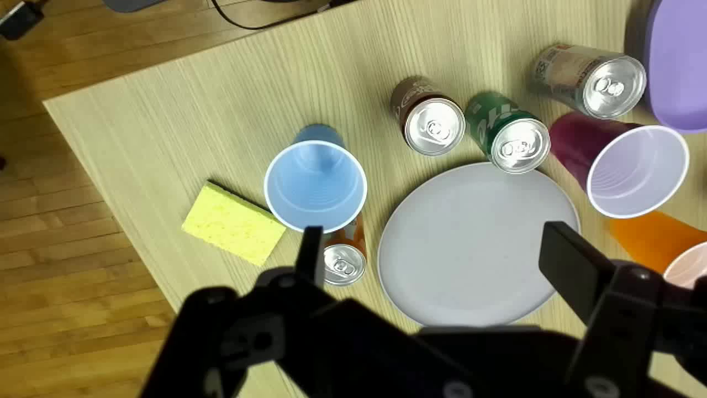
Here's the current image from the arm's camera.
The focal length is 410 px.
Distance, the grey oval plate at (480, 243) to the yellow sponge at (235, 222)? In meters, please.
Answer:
about 0.314 m
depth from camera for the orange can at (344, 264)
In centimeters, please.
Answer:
about 41.3 cm
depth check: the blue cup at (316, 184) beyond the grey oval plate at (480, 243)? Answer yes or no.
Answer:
no
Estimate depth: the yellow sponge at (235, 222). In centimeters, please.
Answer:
about 48.9 cm
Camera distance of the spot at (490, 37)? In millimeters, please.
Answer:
about 426 mm
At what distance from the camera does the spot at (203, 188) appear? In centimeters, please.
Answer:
about 47.0 cm
